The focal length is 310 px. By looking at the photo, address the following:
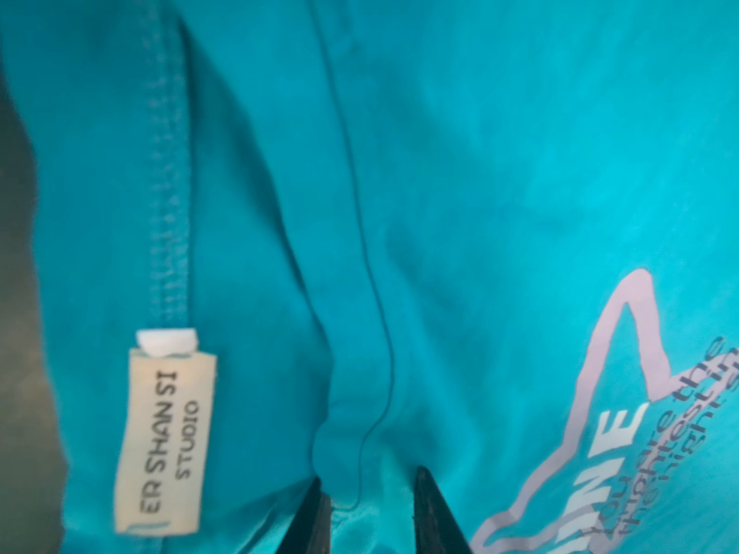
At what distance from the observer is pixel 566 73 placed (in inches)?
2.70

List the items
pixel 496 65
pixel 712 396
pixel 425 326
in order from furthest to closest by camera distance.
pixel 712 396, pixel 425 326, pixel 496 65

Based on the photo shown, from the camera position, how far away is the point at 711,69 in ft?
0.256

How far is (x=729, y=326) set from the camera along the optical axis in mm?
124

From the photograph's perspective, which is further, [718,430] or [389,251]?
[718,430]

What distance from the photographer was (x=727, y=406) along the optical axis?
0.148 m

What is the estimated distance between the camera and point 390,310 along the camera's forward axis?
0.079 metres

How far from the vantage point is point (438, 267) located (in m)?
0.078

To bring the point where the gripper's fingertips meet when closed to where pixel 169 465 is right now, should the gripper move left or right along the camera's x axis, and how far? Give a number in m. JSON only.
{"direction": "left", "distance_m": 0.049}

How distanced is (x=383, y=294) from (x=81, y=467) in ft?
0.251

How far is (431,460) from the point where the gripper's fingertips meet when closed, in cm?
2.2

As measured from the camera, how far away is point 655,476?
15.7 centimetres

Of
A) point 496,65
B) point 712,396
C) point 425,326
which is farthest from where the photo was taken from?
point 712,396

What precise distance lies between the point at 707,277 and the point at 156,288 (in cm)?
16.9

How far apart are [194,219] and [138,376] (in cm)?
3.4

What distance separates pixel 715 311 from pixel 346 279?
0.485ft

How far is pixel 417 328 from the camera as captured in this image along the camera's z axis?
84 mm

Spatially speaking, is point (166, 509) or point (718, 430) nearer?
point (166, 509)

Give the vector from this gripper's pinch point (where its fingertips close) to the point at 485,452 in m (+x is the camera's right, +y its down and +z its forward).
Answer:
(0.041, 0.006, 0.018)

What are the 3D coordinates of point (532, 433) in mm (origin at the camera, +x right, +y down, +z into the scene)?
(63, 56, 116)

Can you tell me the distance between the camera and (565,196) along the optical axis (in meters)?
0.079

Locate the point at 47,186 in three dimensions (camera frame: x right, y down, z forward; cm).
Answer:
(-5.2, -1.4, 5.2)

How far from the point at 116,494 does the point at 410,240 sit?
8.9 centimetres

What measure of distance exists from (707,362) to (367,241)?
16.4 centimetres

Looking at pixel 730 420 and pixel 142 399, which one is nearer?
pixel 142 399

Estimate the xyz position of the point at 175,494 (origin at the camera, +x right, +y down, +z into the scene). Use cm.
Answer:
(-4.8, 5.1, 7.6)

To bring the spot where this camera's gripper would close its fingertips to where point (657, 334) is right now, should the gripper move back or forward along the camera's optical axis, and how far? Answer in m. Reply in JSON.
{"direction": "forward", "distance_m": 0.022}
